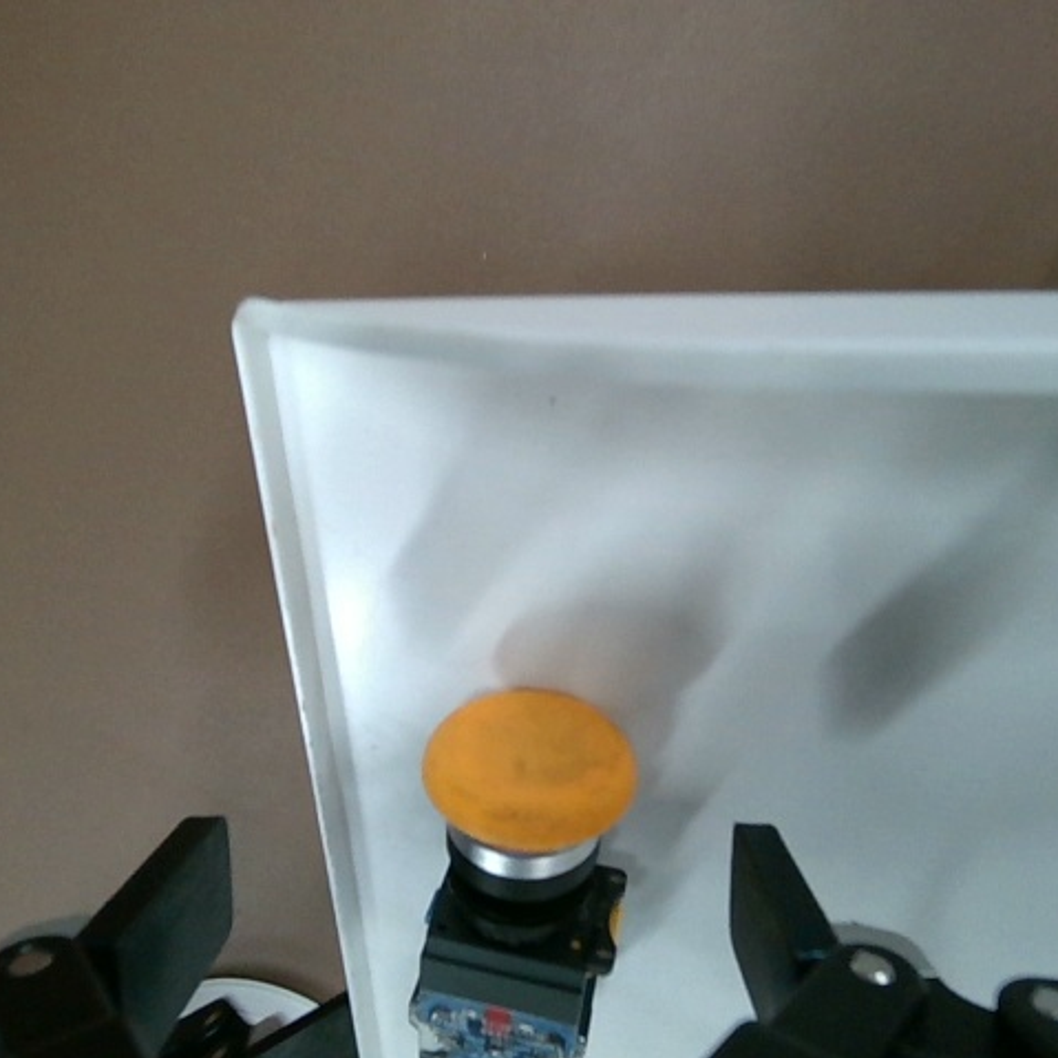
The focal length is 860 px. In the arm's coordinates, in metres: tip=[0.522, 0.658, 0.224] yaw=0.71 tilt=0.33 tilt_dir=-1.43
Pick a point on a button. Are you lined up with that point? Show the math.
Button: pixel (529, 765)
Going straight down, the gripper lands at: (490, 837)
Error right in the picture ≈ 0.006 m
Error up in the picture ≈ 0.011 m
Picture right, in the arm's axes = (cos(yaw), sin(yaw)) = (cos(0.71), sin(0.71)) = (0.758, 0.652)
Picture up, in the arm's axes = (-sin(yaw), cos(yaw)) = (-0.652, 0.758)
Move = error right × picture right + error up × picture up = 0.006 × (0.758, 0.652) + 0.011 × (-0.652, 0.758) = (-0.003, 0.012) m
New position = tip + move = (0.522, 0.658) + (-0.003, 0.012) = (0.519, 0.670) m
Distance to move = √((-0.003)² + 0.012²) = 0.012 m
Lined up (within 0.02 m)? 0.012 < 0.02, so yes
